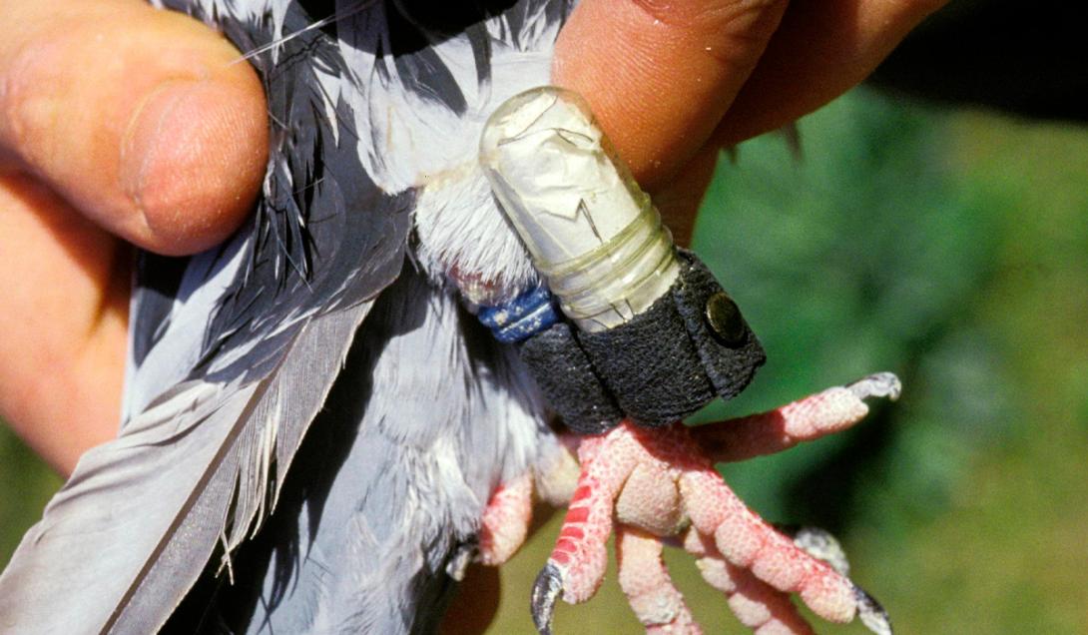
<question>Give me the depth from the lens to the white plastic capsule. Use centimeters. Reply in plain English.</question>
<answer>Around 18.0 cm.</answer>
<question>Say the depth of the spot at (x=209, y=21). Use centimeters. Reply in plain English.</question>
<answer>The camera is 20.2 cm from the spot at (x=209, y=21).</answer>
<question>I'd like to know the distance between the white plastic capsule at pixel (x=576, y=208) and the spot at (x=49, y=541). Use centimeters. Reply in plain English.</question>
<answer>roughly 6.3 cm</answer>
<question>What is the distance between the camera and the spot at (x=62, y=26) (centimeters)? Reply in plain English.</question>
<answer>I'd say 20.6 cm.</answer>
